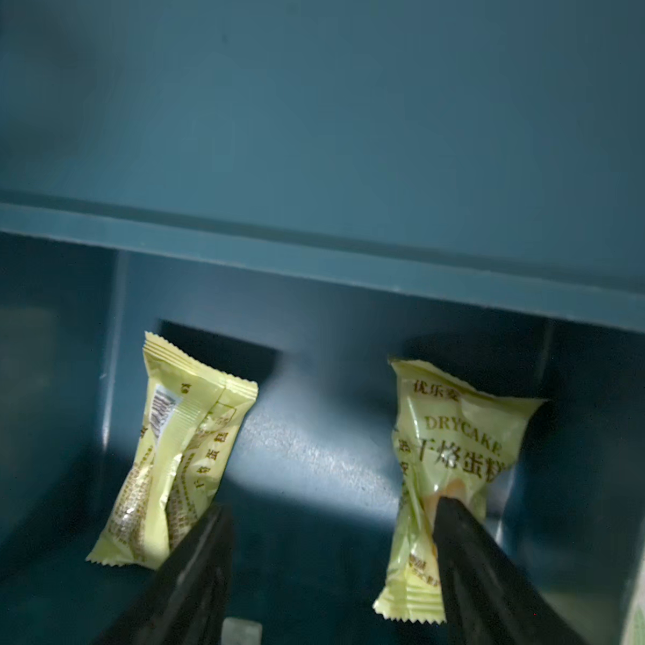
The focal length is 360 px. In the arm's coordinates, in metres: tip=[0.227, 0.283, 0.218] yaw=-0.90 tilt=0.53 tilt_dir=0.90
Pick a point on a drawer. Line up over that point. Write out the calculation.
Drawer: at (61, 305)
Going straight down, the gripper lands at: (349, 457)
Error right in the image ≈ -0.102 m
Error up in the image ≈ 0.055 m
Image right, in the arm's axes = (cos(yaw), sin(yaw)) = (cos(-0.90), sin(-0.90)) = (0.622, -0.783)
Image up, in the arm's axes = (-sin(yaw), cos(yaw)) = (0.783, 0.622)
Move = error right × image right + error up × image up = -0.102 × (0.622, -0.783) + 0.055 × (0.783, 0.622) = (-0.020, 0.114) m
Goal = tip + move = (0.227, 0.283) + (-0.020, 0.114) = (0.207, 0.397) m
Length of the move = √((-0.020)² + 0.114²) = 0.116 m
Already lined up (within 0.02 m)? 0.116 ≥ 0.02, so no
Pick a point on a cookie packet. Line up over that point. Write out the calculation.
Cookie packet: at (186, 388)
Going straight down, the gripper lands at: (349, 457)
Error right in the image ≈ -0.061 m
Error up in the image ≈ 0.026 m
Image right, in the arm's axes = (cos(yaw), sin(yaw)) = (cos(-0.90), sin(-0.90)) = (0.622, -0.783)
Image up, in the arm's axes = (-sin(yaw), cos(yaw)) = (0.783, 0.622)
Move = error right × image right + error up × image up = -0.061 × (0.622, -0.783) + 0.026 × (0.783, 0.622) = (-0.018, 0.064) m
Goal = tip + move = (0.227, 0.283) + (-0.018, 0.064) = (0.209, 0.347) m
Length of the move = √((-0.018)² + 0.064²) = 0.066 m
Already lined up (within 0.02 m)? 0.066 ≥ 0.02, so no
